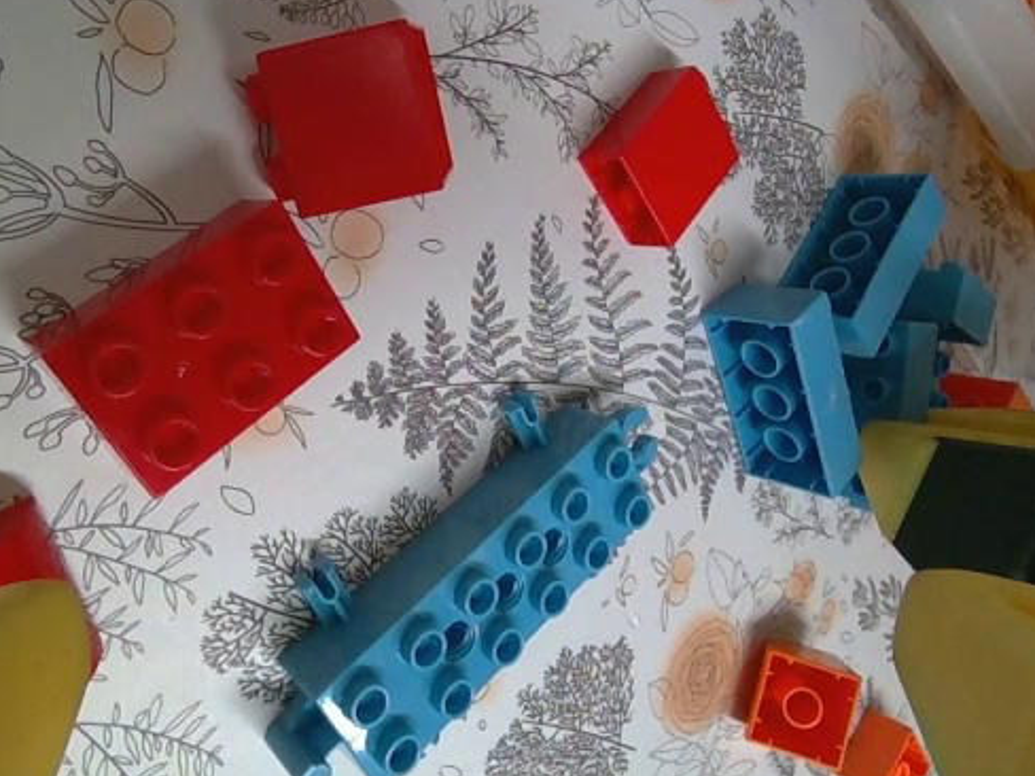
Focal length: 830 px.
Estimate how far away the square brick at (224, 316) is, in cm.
14.1
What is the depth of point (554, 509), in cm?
19.6
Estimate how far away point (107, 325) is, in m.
0.13
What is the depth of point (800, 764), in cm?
31.8
